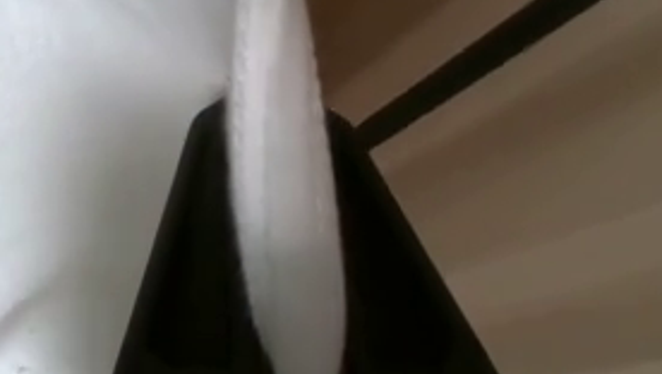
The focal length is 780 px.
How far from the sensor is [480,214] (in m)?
0.863

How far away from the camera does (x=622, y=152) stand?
0.714m

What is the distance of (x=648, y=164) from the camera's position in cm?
70.5

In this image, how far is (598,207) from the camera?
2.490ft

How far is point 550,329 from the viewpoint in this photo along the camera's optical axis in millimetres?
866

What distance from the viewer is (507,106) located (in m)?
0.769

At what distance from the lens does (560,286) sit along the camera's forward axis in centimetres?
83.5

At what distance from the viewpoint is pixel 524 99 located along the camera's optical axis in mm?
753

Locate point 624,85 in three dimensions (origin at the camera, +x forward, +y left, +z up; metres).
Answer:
(0.684, -0.240, 0.086)

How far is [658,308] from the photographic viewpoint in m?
0.761
